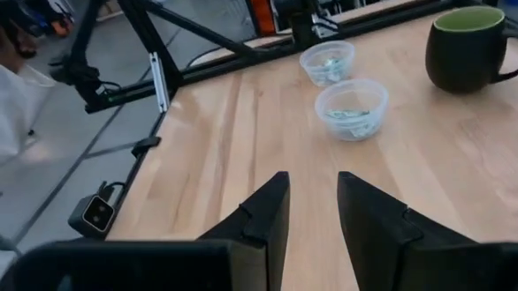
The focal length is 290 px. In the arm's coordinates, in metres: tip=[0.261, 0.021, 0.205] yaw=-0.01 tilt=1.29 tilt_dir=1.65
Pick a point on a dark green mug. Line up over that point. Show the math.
Dark green mug: at (466, 47)
Where the gripper would land: below the image
Offset right in the image: about 0.205 m
Offset up in the image: about 0.297 m
Image right, in the arm's axes = (cos(yaw), sin(yaw)) = (cos(-0.01), sin(-0.01)) = (1.000, -0.010)
Image up, in the arm's axes = (-sin(yaw), cos(yaw)) = (0.010, 1.000)
Move = offset right * image right + offset up * image up = 0.205 * (1.000, -0.010) + 0.297 * (0.010, 1.000) = (0.208, 0.295) m
Target = tip + move = (0.261, 0.021) + (0.208, 0.295) = (0.469, 0.316) m
Length of the move = sqrt(0.208^2 + 0.295^2) = 0.361 m
Lined up before moving (within 0.02 m)? 0.361 >= 0.02, so no
